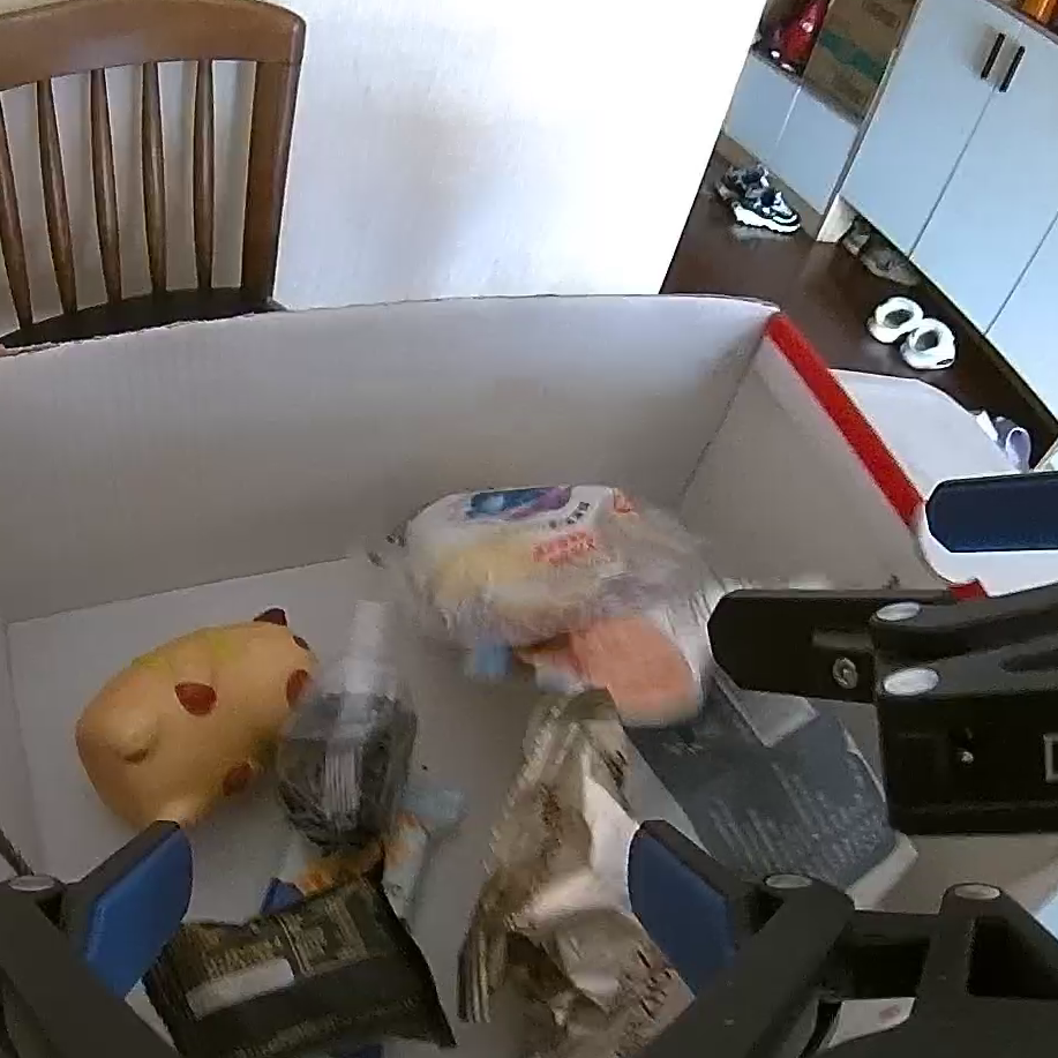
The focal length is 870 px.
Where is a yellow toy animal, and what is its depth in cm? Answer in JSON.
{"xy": [179, 733], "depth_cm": 21.6}
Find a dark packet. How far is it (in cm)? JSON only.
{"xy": [334, 972], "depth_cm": 18.8}
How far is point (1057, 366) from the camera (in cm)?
156.4
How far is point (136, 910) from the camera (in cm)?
11.3
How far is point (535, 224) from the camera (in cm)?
106.2
